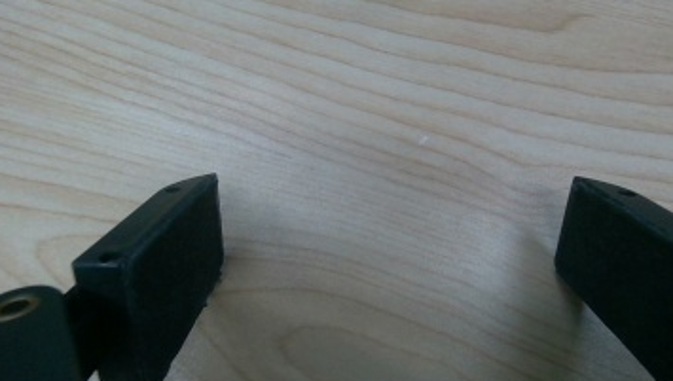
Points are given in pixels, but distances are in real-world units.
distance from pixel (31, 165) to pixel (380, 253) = 10 cm
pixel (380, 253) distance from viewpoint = 10 cm
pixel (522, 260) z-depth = 10 cm
